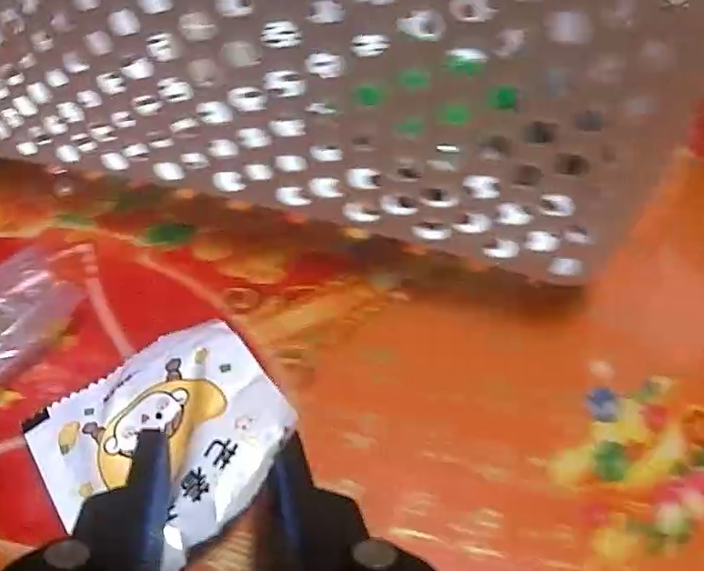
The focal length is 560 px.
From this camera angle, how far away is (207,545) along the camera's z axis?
0.125 metres

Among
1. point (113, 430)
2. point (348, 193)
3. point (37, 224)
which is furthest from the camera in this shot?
point (37, 224)

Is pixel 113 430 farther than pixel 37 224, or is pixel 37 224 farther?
pixel 37 224

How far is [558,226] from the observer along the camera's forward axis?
0.530ft

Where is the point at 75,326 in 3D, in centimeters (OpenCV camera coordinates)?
(-8.9, 1.3, 16.4)

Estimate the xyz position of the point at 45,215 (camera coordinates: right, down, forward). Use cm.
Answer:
(-12.2, -3.0, 19.9)

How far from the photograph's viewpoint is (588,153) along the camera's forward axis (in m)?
0.139

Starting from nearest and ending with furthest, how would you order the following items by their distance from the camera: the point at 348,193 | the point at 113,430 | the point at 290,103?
the point at 113,430 < the point at 290,103 < the point at 348,193

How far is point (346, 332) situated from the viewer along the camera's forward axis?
17.5 cm

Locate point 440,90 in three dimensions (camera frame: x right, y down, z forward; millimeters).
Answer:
(24, -49, 136)

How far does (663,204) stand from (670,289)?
0.061 meters

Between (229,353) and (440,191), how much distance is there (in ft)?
0.256

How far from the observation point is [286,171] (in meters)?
0.172

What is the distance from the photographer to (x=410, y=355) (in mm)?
171

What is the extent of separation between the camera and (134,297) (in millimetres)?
176

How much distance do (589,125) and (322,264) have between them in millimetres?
102

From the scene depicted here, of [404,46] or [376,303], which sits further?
[376,303]

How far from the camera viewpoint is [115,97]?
0.161m

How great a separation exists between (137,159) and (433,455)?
0.456 ft

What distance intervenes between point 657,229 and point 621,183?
10.9 cm

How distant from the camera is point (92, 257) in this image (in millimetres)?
186

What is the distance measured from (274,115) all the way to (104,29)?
0.186 ft

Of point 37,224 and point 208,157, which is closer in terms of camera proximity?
point 208,157
